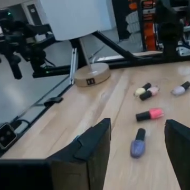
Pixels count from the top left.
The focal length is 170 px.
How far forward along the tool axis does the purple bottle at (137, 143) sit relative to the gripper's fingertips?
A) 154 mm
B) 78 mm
A)
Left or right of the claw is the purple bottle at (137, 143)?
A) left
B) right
B)
